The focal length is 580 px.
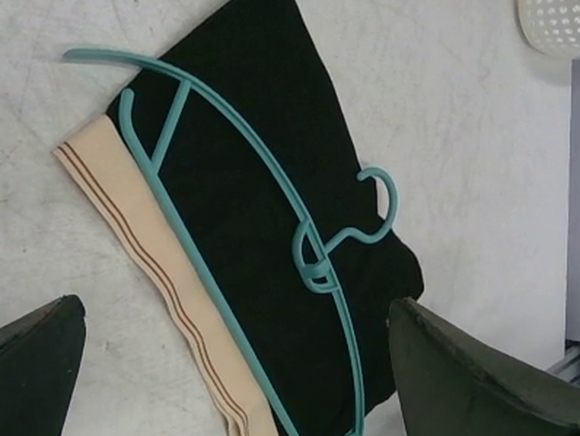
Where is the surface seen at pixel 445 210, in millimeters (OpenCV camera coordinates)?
(146, -6, 551)

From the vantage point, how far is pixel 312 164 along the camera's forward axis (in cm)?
41.1

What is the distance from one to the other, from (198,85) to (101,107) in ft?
0.198

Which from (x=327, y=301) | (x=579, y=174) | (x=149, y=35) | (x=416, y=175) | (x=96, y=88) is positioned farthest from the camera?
(x=579, y=174)

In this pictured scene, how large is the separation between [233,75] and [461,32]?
0.953ft

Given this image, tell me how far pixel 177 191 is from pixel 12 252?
99mm

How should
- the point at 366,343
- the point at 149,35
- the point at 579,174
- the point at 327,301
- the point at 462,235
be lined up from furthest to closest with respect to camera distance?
the point at 579,174 → the point at 462,235 → the point at 366,343 → the point at 327,301 → the point at 149,35

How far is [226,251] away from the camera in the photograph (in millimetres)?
363

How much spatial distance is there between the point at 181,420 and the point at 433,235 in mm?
297

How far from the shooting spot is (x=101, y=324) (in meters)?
0.308

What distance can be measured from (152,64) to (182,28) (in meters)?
0.038

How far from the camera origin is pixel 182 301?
0.344m

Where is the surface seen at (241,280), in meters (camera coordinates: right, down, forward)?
(-0.032, 0.041, 0.373)

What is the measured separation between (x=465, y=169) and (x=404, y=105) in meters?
0.117

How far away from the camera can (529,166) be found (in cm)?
67.6

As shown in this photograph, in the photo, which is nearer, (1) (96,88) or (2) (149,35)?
(1) (96,88)

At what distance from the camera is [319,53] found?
421 millimetres

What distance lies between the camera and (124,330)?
0.319 metres

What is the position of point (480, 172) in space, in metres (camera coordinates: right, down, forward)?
(0.192, -0.045, 0.594)

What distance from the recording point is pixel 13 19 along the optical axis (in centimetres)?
27.0

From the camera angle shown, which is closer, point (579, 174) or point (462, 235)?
point (462, 235)

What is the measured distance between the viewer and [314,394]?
42.7 centimetres

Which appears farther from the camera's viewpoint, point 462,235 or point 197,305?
point 462,235
